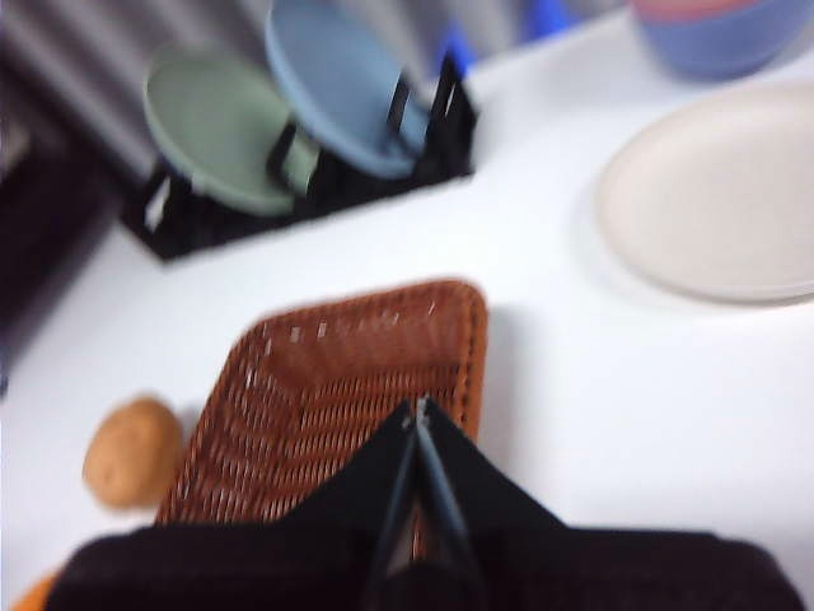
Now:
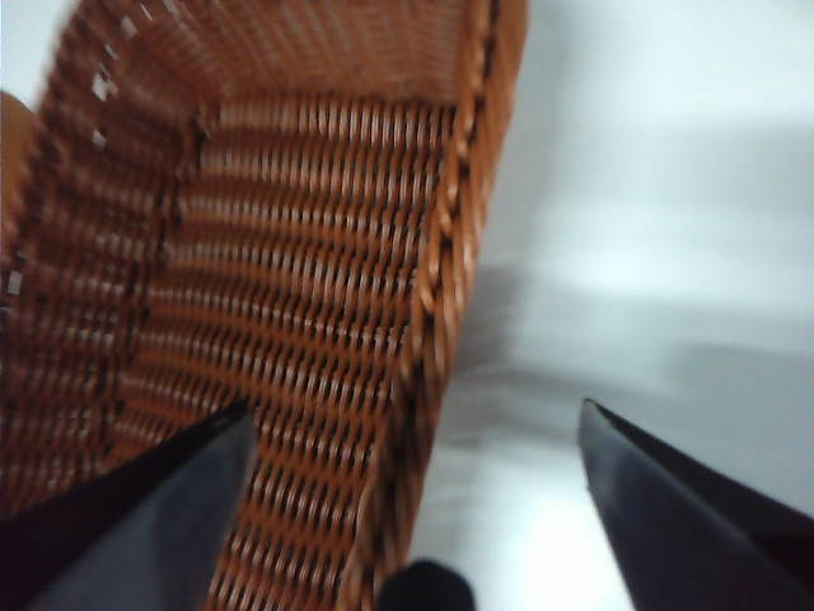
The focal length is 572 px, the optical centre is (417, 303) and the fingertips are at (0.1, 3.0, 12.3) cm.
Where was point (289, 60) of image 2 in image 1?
[359, 355]
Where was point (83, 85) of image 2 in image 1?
[241, 378]
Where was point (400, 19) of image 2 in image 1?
[424, 321]
